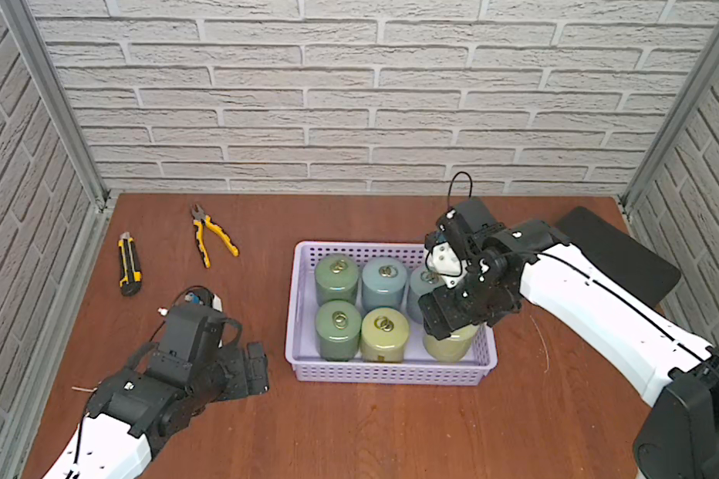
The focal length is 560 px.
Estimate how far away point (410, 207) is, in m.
1.22
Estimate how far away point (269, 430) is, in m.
0.90
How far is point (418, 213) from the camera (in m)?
1.21
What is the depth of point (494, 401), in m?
0.94
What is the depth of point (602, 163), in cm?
119.8
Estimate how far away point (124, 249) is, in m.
1.12
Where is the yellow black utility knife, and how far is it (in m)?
(130, 279), 1.068 m
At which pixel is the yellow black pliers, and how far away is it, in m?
(201, 220), 1.164 m
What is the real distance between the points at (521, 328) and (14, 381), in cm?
89.9
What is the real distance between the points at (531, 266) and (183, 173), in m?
0.86
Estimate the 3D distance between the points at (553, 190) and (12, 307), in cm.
110.9
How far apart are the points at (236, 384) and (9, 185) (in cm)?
54.9
